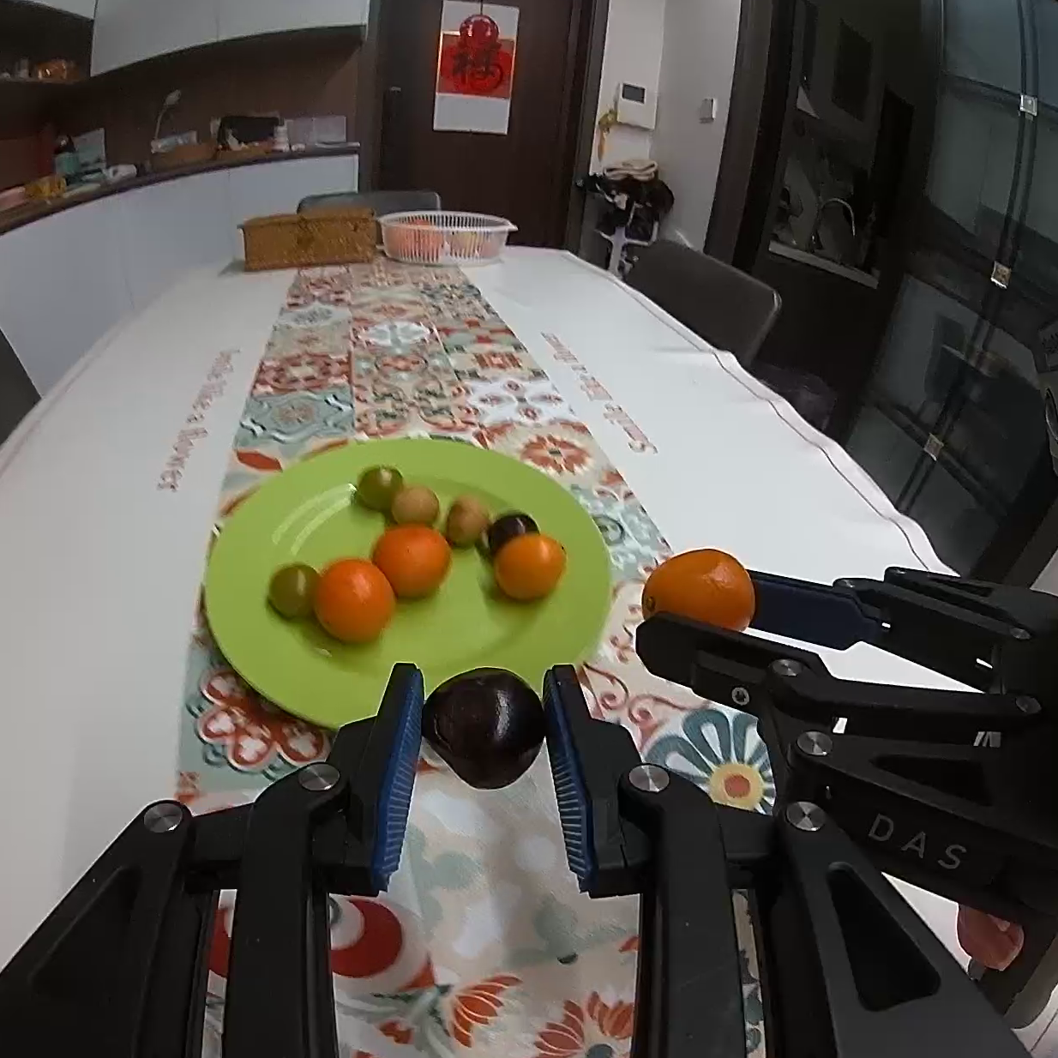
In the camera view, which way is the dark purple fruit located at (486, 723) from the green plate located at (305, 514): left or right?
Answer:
right
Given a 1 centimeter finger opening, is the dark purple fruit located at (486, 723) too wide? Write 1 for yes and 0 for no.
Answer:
1
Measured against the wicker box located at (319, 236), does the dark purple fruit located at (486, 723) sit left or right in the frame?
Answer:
right
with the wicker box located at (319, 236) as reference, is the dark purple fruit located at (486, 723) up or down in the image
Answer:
down
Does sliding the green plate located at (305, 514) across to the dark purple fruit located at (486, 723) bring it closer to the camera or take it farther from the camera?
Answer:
closer
